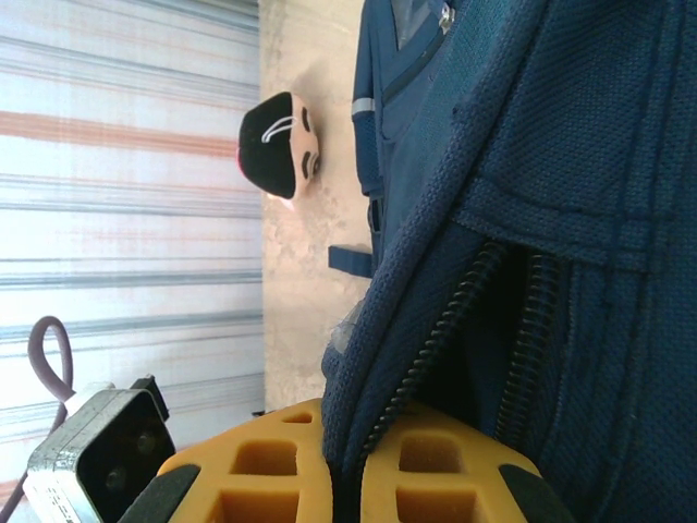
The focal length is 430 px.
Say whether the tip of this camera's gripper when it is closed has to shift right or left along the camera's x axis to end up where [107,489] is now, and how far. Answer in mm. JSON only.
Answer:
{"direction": "left", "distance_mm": 87}

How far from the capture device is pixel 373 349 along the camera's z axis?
0.066 m

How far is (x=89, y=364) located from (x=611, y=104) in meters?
0.752

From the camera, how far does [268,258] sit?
2.241 ft

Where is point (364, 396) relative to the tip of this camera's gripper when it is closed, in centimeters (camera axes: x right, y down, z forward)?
(0.1, -1.4, -2.6)

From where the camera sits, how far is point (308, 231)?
21.43 inches

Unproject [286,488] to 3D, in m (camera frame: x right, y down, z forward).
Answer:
(-0.009, 0.032, 0.059)

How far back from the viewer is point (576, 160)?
0.066 meters

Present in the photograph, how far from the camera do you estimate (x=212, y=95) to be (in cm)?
71.7

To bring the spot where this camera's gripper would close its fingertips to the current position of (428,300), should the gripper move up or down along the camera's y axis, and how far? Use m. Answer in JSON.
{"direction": "up", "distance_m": 0.029}

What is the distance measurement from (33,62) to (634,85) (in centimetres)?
77.0

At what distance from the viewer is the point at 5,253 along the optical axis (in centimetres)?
59.4

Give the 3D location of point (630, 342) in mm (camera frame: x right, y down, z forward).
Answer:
(46, 14, 69)

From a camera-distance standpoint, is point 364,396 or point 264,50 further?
point 264,50

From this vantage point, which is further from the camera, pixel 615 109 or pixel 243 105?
pixel 243 105

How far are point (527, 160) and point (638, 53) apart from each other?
24mm

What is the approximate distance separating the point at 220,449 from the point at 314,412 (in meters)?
0.020

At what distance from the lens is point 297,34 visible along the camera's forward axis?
0.553m

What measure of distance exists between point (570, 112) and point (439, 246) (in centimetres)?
2.9

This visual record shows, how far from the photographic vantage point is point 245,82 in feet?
2.428

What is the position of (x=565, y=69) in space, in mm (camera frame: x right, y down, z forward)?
(33, -29, 64)

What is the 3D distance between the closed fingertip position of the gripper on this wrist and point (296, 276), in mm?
498

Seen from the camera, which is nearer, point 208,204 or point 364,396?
point 364,396

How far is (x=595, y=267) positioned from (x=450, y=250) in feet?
0.079

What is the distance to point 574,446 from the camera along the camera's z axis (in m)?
0.073
